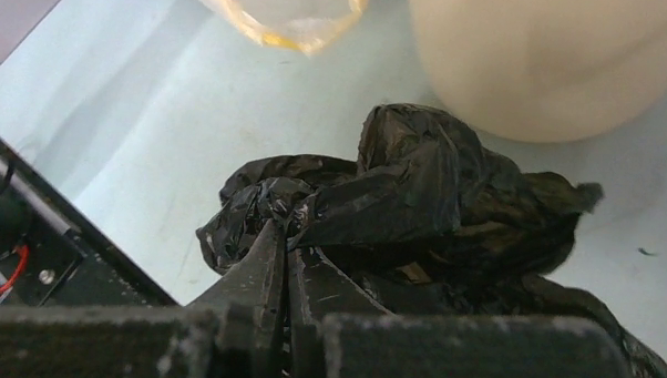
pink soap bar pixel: can't see any pink soap bar
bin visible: yes
